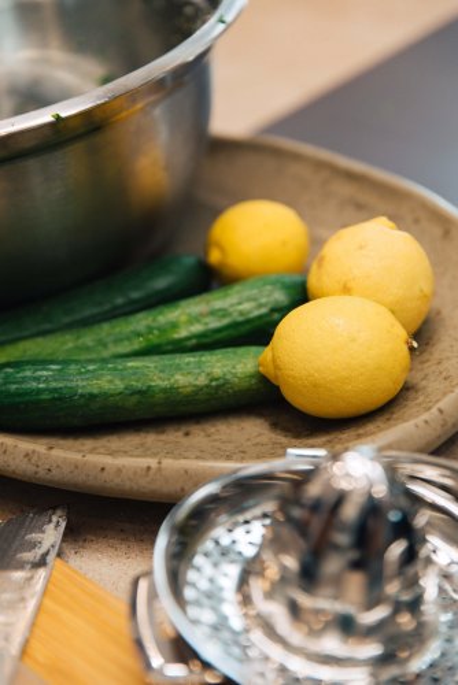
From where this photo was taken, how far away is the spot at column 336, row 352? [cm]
87.6
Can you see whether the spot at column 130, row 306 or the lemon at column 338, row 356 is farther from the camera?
spot at column 130, row 306
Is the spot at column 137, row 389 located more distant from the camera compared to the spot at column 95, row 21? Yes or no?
no
